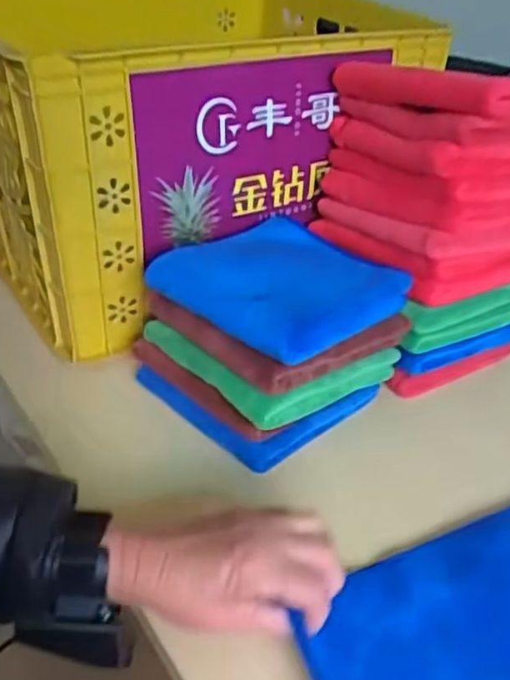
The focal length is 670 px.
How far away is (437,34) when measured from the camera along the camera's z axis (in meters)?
0.734

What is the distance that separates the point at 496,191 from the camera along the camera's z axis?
0.643m

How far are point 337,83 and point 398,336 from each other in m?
0.269

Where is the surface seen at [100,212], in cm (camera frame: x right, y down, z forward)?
(-14.1, -11.6, 62.4)

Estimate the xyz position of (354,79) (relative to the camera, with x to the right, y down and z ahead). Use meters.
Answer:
(0.101, -0.262, 0.683)

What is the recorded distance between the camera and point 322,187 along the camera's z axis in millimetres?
724

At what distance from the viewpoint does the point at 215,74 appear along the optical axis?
2.101 feet

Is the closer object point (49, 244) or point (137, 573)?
point (137, 573)

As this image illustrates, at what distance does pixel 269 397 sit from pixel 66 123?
0.967ft

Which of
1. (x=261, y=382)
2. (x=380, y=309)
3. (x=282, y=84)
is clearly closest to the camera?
(x=261, y=382)

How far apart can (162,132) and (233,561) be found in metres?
0.418

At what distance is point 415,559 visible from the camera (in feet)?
1.562

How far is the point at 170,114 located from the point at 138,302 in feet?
0.613

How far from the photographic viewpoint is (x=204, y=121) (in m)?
0.609

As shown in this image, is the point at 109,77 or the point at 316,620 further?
the point at 109,77

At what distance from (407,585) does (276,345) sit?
196 mm

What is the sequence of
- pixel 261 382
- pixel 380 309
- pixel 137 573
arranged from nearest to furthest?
pixel 137 573 < pixel 261 382 < pixel 380 309

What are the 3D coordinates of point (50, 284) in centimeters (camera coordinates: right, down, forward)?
(-20.1, -5.4, 67.4)

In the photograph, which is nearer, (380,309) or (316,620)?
(316,620)

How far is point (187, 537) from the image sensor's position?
41.4 centimetres

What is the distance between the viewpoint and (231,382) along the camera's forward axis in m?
0.548

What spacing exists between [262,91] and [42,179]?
218mm

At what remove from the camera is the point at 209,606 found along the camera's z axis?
1.266 ft
